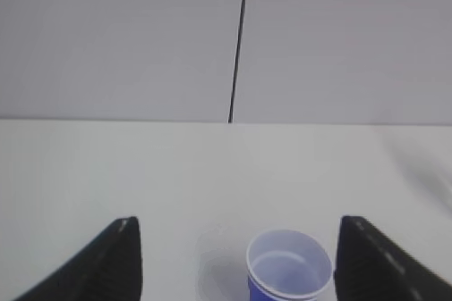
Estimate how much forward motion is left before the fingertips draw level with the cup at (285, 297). Something like 16.8cm.
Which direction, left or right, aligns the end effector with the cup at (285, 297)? That's right.
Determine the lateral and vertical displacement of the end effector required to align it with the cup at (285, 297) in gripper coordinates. It's 3.8cm right and 16.6cm down.
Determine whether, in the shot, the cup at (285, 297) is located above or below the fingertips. The cup at (285, 297) appears below the fingertips in the shot.
